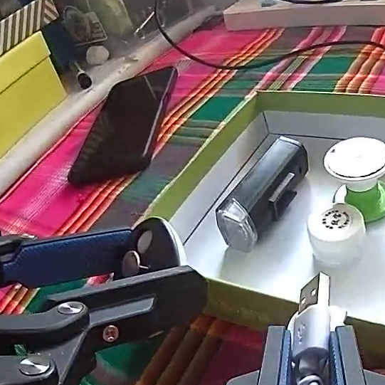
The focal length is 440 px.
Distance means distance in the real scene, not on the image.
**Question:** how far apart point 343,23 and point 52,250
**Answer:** 0.396 meters

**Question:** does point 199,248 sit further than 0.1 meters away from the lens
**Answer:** yes

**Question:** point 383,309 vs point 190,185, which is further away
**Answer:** point 190,185

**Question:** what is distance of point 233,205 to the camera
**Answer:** 0.217 meters

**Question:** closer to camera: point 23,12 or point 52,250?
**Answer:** point 52,250

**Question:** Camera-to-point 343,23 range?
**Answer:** 0.431 meters

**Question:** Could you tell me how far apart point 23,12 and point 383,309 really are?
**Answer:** 0.519 meters

